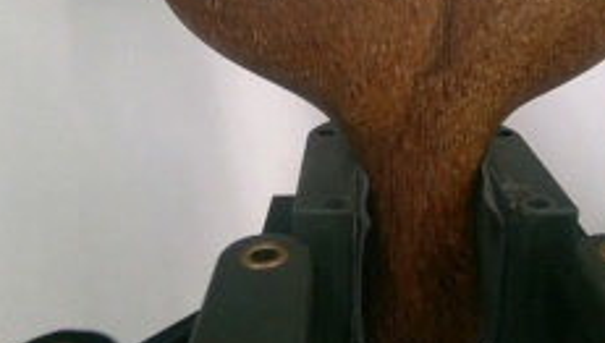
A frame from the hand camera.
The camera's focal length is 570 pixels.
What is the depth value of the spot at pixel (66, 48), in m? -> about 0.248 meters
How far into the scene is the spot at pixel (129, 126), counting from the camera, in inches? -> about 9.0 inches
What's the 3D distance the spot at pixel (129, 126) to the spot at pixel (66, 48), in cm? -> about 5.1 centimeters
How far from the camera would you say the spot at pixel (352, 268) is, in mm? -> about 72 millimeters
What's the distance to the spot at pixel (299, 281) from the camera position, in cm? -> about 6.4 centimeters
